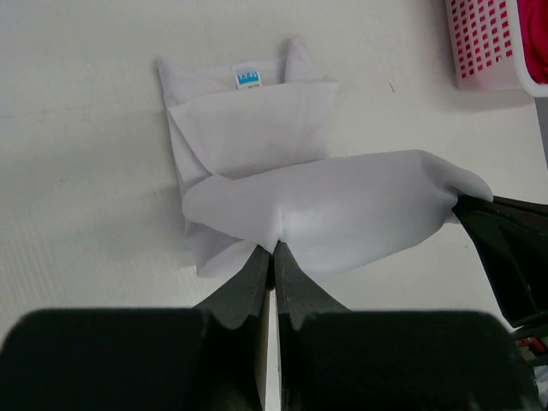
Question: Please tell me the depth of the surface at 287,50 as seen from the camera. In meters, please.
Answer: 0.351 meters

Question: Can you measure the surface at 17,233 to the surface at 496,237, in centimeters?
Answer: 33.6 centimeters

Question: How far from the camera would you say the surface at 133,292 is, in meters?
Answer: 0.292 meters

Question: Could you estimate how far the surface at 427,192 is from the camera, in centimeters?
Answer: 19.7 centimeters

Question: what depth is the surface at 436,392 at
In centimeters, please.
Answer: 2.8 centimeters

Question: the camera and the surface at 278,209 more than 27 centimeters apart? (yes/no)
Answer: no

